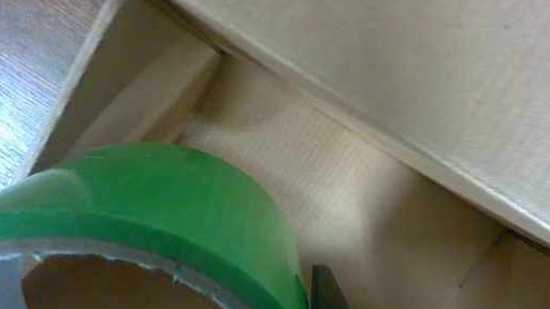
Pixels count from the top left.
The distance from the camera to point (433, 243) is 0.192 m.
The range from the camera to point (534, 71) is 0.086 m.
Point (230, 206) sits 0.080 m from the camera.
